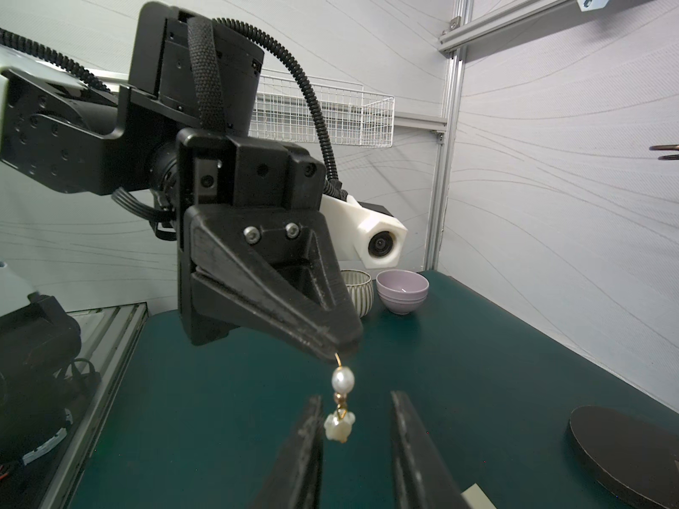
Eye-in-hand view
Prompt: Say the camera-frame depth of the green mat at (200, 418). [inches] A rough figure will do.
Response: It's roughly 14 inches from the lens.

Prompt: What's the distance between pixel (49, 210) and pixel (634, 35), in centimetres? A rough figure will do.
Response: Straight line: 99 centimetres.

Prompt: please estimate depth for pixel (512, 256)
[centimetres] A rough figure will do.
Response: The depth is 63 centimetres.

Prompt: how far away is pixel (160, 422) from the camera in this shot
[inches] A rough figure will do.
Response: Estimated at 14 inches.

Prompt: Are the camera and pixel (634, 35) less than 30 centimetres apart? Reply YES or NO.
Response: NO.

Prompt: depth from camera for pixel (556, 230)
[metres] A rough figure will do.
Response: About 0.54 metres from the camera.

